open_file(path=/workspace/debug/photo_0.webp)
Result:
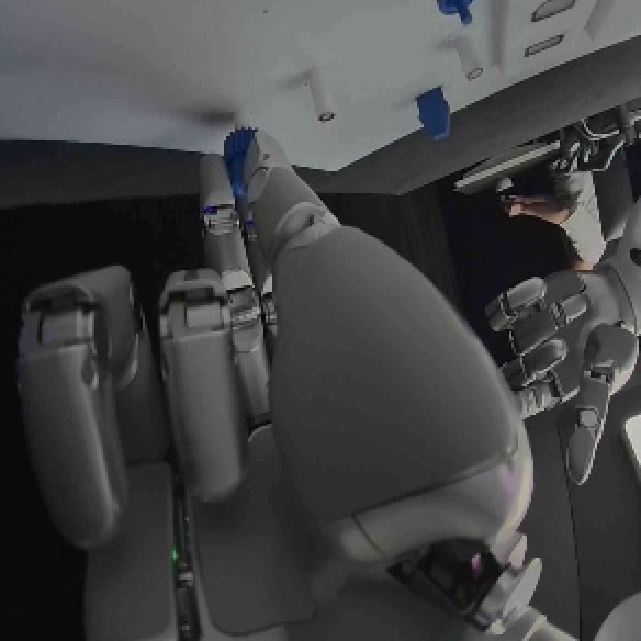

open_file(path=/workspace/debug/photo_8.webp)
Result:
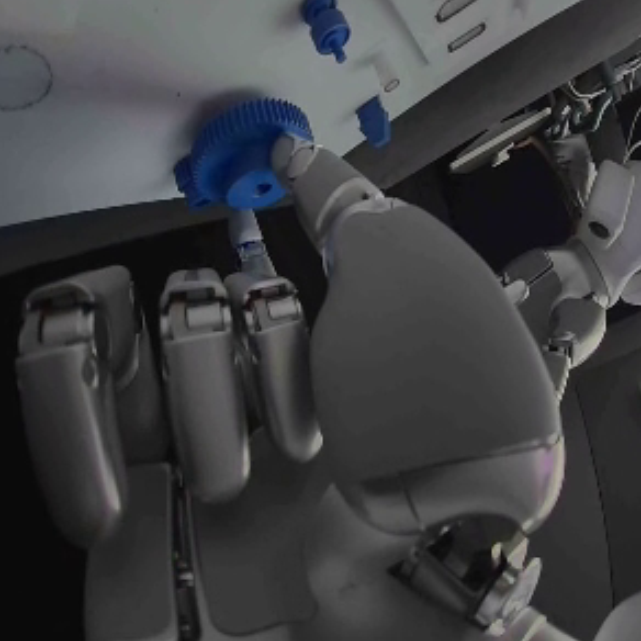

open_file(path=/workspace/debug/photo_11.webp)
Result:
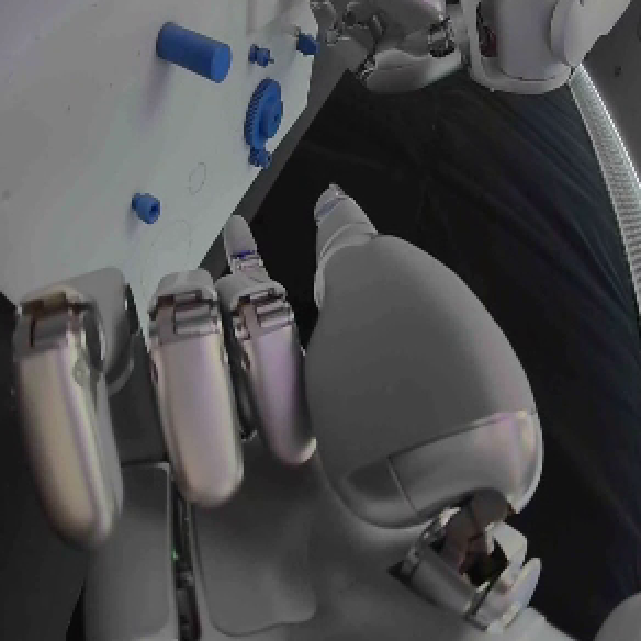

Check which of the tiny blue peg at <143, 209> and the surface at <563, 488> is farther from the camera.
surface at <563, 488>
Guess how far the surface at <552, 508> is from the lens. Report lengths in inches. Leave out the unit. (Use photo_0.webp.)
59.0
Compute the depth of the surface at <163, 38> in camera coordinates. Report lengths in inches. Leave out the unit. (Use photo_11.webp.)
4.0
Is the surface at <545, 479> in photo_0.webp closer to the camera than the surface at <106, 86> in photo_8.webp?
no
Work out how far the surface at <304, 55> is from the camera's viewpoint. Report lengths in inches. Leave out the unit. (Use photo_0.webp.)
3.8
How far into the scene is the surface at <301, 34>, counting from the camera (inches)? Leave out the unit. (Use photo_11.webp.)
10.4
